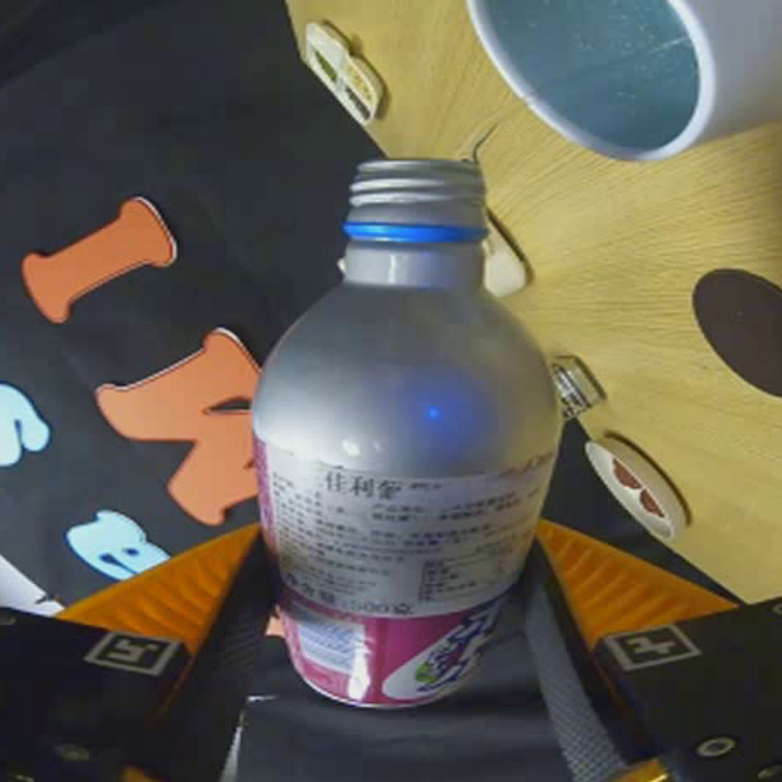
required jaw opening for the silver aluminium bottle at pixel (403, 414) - 2 inches
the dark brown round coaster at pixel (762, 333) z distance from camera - 11 inches
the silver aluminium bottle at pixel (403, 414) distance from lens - 4 inches
